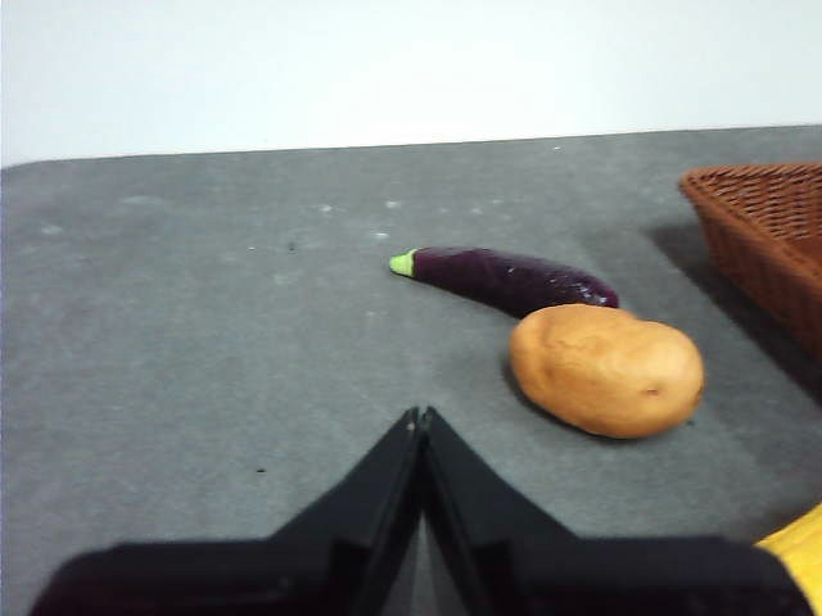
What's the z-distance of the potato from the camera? Maybe 27 centimetres.
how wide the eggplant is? About 4 centimetres across.
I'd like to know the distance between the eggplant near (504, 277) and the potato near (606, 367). roughly 13 centimetres
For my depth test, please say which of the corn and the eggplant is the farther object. My answer is the eggplant.
